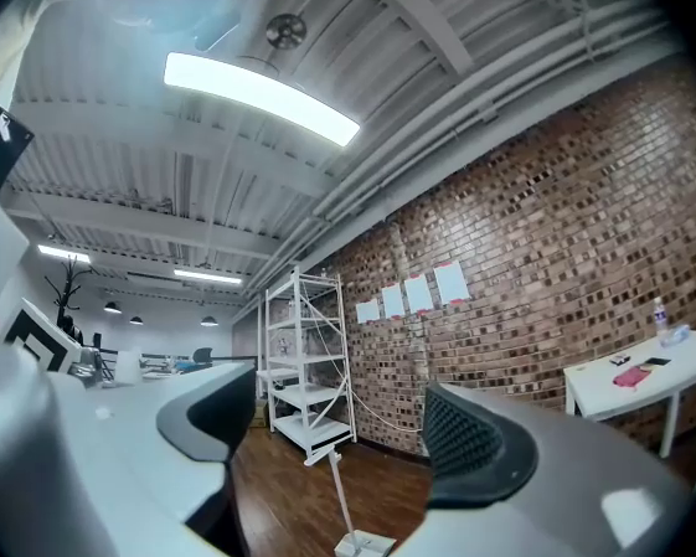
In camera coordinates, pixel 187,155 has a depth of 1.35 meters.
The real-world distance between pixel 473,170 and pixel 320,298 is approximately 2.30 meters.
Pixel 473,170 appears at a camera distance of 1.27 meters.
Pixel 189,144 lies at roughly 1.04 meters from the camera.
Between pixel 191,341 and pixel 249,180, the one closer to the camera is pixel 249,180.
